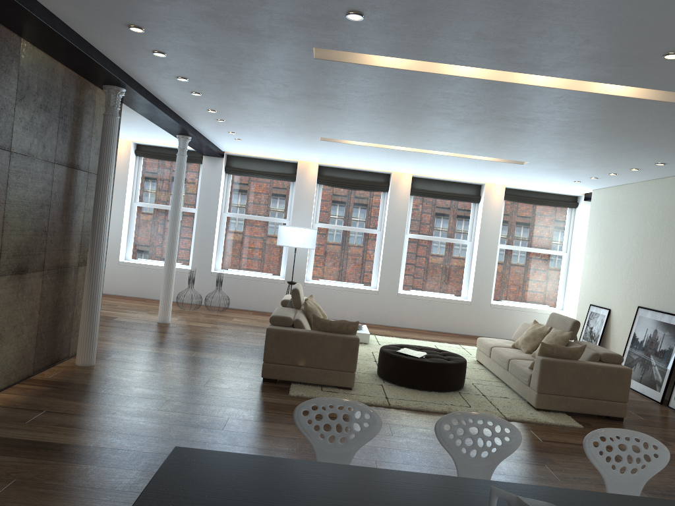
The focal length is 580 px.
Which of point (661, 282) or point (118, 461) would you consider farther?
point (661, 282)

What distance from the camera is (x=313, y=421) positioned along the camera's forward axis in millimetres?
2812

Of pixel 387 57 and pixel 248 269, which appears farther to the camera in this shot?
pixel 248 269

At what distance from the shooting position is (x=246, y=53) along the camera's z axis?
4.66 m

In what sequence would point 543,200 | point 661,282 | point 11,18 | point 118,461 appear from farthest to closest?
1. point 543,200
2. point 661,282
3. point 11,18
4. point 118,461

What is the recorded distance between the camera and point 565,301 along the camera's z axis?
1179 cm

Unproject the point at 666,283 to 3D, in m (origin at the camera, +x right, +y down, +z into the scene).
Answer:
(4.45, 0.42, 7.92)

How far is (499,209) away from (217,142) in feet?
18.2

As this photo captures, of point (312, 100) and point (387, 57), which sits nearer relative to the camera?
point (387, 57)

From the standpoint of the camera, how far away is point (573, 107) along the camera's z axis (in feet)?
16.8

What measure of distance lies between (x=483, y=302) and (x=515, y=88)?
7.26 metres

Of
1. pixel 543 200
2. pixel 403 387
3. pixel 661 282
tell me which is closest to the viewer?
pixel 403 387

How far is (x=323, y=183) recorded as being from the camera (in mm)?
11634

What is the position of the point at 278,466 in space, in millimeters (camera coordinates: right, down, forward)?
(-226, 816, 2238)

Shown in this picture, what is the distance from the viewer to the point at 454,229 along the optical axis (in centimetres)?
1182

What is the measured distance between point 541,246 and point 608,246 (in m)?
2.22

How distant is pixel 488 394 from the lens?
6.75 m

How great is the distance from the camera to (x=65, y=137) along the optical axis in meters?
5.58

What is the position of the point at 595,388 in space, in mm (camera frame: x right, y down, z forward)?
(2770, 1454, 6275)

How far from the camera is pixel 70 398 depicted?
16.3 feet

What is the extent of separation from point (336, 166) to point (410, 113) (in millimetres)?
5375

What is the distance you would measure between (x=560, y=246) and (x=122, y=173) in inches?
347

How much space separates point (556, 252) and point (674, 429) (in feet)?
19.6
